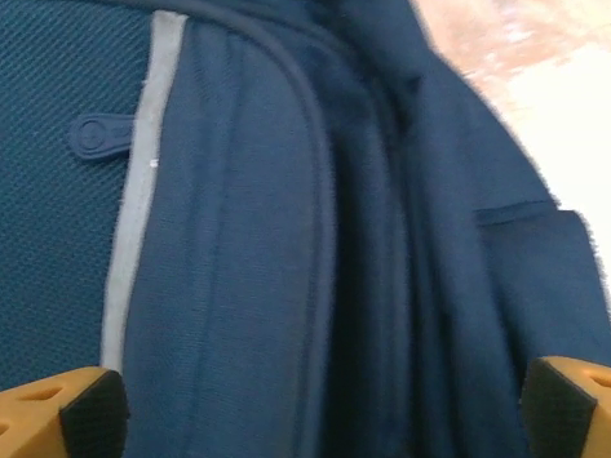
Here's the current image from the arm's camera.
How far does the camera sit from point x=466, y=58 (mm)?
It's 185 mm away.
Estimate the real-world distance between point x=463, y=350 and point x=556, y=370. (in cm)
Close to 4 cm.
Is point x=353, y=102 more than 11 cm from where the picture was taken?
Yes
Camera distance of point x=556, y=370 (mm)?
It's roughly 83 mm from the lens.
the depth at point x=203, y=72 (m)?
Roughly 0.14 m.
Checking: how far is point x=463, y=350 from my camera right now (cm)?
Around 12 cm.
